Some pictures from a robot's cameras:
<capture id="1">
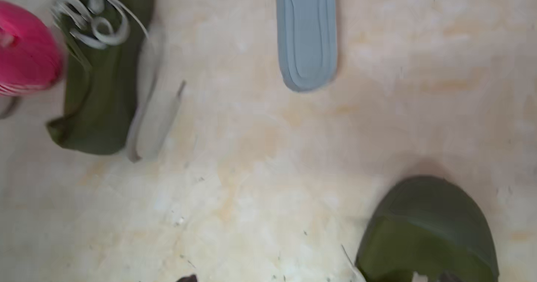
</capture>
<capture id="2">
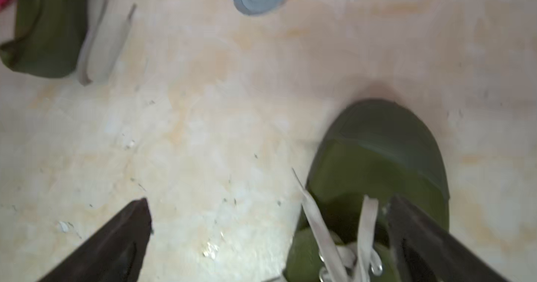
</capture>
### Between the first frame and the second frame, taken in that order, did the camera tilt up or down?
down

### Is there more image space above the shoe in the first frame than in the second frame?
yes

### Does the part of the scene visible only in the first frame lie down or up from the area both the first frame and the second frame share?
up

